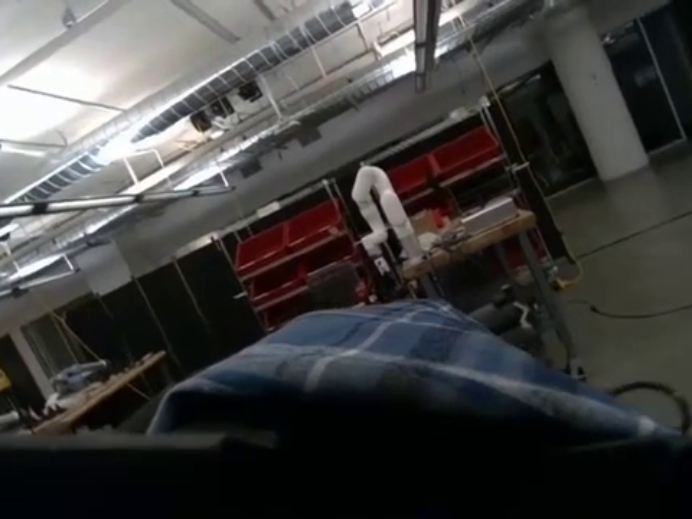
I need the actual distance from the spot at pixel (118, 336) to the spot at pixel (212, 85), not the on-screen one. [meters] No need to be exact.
2.4 meters
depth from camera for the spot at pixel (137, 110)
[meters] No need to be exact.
3.7 meters
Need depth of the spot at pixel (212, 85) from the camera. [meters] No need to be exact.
3.7 meters
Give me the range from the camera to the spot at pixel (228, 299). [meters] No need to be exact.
4.2 meters
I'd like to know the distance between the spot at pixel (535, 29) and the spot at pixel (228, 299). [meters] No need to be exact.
4.0 meters
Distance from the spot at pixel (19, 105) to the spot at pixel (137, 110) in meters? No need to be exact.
0.8 meters
